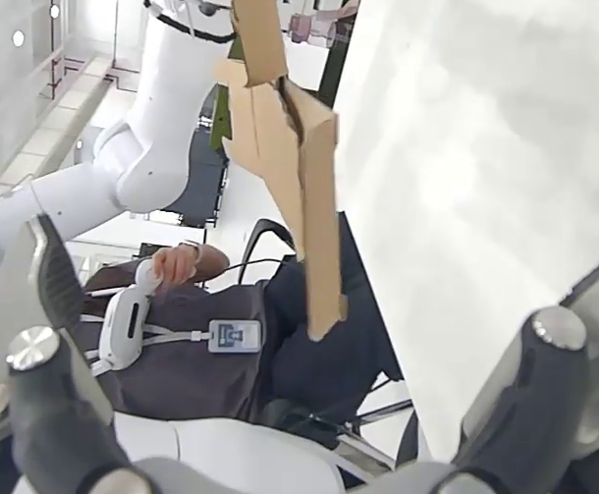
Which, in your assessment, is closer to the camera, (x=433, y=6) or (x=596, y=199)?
(x=596, y=199)

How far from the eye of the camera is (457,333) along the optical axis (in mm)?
380

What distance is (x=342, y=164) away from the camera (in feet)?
2.330

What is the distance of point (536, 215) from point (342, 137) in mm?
461

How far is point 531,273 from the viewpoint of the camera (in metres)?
0.296

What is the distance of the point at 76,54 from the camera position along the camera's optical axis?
672.1 centimetres

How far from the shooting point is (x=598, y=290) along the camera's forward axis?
7.7 centimetres

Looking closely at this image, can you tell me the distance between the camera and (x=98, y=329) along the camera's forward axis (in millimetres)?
1002

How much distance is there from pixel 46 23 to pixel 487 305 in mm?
7913

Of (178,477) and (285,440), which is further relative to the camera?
(285,440)

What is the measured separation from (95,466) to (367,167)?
0.567 m

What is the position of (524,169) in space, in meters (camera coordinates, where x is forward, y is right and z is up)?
(0.306, 0.152, 0.053)

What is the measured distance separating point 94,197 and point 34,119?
6.957 meters

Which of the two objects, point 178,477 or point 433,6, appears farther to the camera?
point 433,6

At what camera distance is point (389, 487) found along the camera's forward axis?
6.6cm

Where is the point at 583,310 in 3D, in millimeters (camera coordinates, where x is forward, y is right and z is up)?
(78, 48, -11)

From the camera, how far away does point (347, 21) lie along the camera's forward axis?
1.106m
